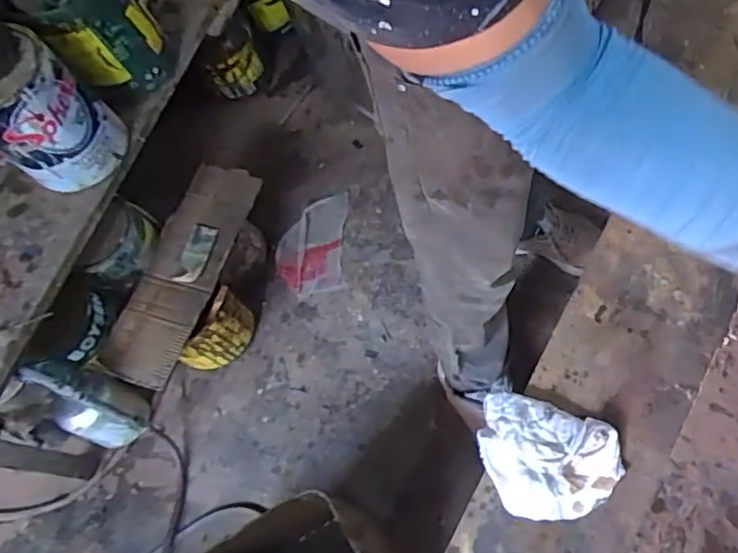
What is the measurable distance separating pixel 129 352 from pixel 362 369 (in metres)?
0.405

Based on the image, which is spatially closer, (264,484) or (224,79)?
(264,484)

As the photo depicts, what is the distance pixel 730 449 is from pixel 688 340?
0.134 meters

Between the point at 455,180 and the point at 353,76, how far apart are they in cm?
83.8

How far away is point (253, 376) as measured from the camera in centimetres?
131.4

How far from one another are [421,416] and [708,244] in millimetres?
922

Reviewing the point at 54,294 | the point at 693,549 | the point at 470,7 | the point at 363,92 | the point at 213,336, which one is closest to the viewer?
the point at 470,7

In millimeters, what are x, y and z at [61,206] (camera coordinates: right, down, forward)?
(-487, -117, 1145)

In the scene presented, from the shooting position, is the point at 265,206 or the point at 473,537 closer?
the point at 473,537

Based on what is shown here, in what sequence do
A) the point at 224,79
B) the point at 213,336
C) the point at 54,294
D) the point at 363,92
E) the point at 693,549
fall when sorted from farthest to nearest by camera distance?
1. the point at 224,79
2. the point at 363,92
3. the point at 213,336
4. the point at 54,294
5. the point at 693,549

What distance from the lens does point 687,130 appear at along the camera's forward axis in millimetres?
299

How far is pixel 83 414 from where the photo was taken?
47.62 inches

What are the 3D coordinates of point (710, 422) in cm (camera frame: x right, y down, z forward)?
(39.2, 16.9, 65.5)

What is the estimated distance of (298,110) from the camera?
1567mm

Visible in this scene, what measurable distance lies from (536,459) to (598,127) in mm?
475

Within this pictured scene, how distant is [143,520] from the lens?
1.262 metres

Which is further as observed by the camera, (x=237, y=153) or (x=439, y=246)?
(x=237, y=153)

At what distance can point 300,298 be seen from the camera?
135.1 cm

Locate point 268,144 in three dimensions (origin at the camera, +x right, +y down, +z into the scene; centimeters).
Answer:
(-21.8, -30.7, 151.0)

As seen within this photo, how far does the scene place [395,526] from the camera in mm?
1107

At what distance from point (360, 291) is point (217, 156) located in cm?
45.5

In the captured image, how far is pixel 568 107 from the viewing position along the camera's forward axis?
311 millimetres

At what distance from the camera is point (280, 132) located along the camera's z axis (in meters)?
1.530
